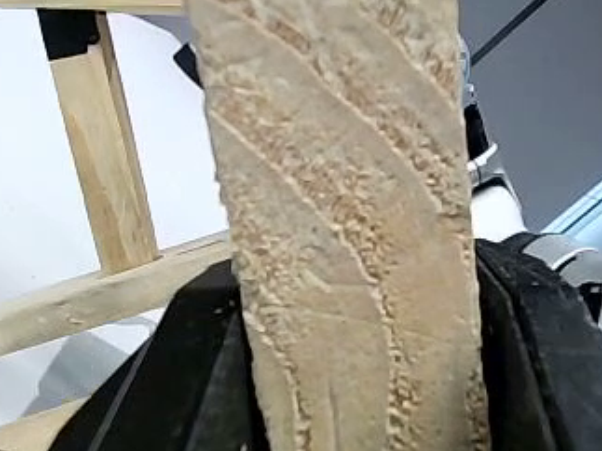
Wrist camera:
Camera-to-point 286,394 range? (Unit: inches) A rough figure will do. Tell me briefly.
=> Its depth is about 3 in.
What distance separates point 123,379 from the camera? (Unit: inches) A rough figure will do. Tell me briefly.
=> It's roughly 3 in from the lens.
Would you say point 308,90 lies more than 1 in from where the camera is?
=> Yes
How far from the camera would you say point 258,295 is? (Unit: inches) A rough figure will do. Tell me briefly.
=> That's 3 in.
